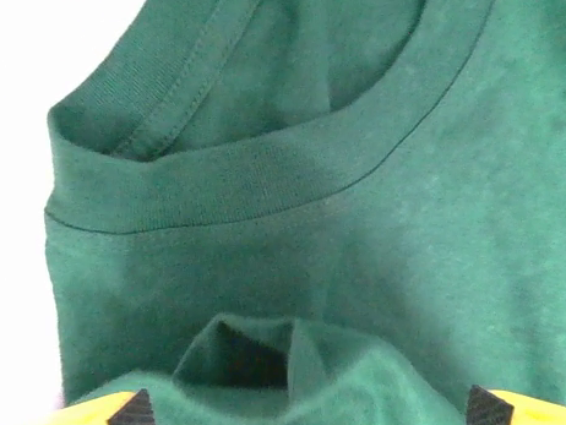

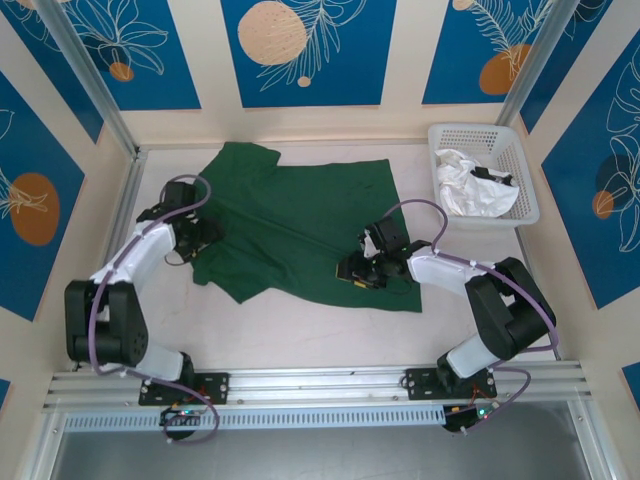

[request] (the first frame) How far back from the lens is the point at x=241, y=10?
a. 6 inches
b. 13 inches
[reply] a. 6 inches
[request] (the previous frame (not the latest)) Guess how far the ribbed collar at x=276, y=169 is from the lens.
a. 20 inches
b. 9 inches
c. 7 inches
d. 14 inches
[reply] c. 7 inches
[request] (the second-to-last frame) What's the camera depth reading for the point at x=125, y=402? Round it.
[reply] 3 inches
